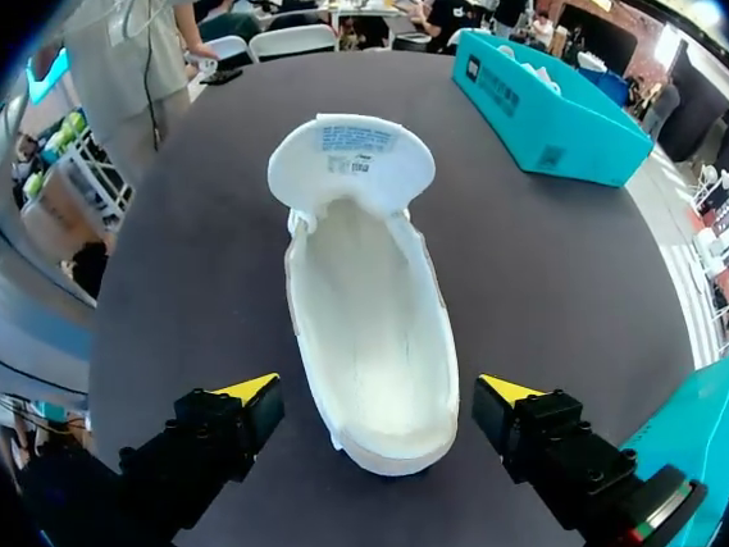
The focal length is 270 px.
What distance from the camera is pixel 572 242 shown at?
0.280 m

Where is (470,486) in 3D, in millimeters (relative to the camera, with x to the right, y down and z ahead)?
(89, 184, 166)

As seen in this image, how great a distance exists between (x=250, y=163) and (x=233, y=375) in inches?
11.17

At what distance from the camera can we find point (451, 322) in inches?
9.27

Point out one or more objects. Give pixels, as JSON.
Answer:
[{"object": "shoe", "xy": [369, 314]}]

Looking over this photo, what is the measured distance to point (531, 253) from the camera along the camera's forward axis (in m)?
0.271

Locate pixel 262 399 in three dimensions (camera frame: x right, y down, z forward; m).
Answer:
(-0.039, 0.047, 0.088)

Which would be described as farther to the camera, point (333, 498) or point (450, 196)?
point (450, 196)

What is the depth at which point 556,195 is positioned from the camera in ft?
1.047

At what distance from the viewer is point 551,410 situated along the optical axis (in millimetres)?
59

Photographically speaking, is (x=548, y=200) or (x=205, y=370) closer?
(x=205, y=370)

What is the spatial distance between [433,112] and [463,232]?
0.272 meters

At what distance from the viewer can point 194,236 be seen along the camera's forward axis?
0.930 ft

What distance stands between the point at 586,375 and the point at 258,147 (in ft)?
1.720

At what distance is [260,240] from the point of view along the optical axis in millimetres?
278

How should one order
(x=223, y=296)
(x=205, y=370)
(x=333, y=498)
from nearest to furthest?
(x=333, y=498) < (x=205, y=370) < (x=223, y=296)

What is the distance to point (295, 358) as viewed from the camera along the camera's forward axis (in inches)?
8.74

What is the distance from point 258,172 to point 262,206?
6.9 cm
